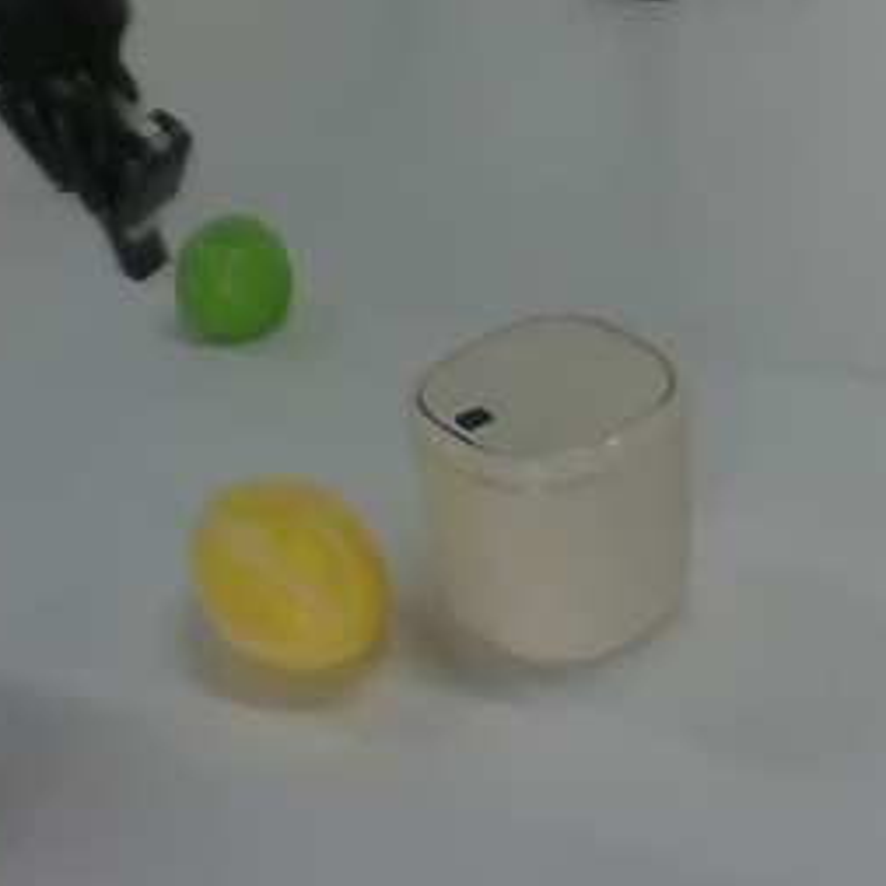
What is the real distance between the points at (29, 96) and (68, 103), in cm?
2.4
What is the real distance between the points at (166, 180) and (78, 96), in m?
0.053
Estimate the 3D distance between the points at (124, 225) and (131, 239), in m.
0.008
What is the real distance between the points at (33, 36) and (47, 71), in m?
0.017
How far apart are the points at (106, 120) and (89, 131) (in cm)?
1.9
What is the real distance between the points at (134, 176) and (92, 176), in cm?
3.1
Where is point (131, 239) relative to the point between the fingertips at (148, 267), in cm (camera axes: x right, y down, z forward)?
-0.6, -1.1, -2.3
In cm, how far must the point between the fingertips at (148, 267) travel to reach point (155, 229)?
2.8
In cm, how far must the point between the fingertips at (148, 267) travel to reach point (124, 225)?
3.4
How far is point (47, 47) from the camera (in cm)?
88.1
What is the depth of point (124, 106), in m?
0.909
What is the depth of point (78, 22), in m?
0.882
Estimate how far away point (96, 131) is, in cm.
92.0
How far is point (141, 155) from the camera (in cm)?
90.0
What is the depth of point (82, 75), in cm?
89.4
